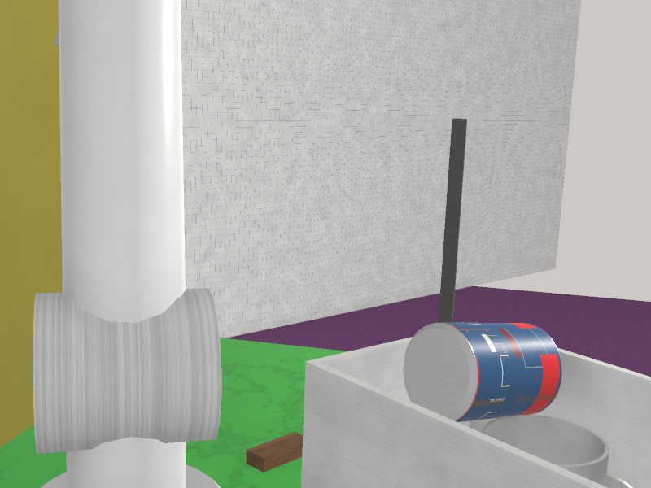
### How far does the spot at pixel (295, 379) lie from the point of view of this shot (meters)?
Approx. 0.953m

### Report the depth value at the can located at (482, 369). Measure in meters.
Approx. 0.601m

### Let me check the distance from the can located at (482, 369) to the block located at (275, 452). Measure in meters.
Approx. 0.224m

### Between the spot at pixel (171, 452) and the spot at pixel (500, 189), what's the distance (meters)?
Approx. 4.899m

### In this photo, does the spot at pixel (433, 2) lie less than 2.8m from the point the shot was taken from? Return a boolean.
False

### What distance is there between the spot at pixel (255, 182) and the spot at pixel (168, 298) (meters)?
Approx. 3.448m

